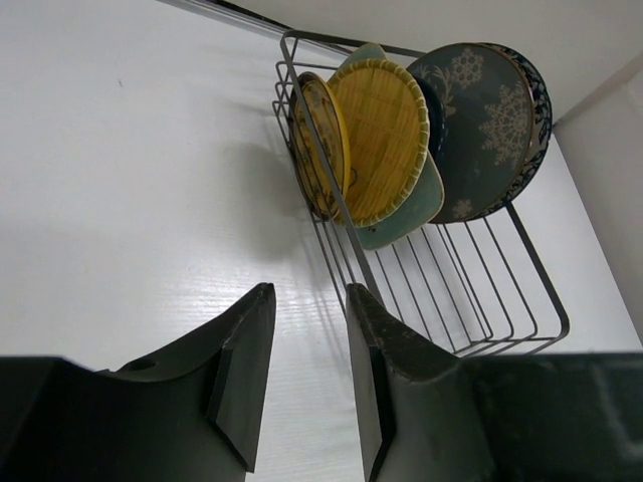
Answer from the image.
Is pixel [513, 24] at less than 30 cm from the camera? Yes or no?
No.
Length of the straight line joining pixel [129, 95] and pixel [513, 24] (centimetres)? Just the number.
62
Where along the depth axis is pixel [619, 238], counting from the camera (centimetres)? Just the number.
79
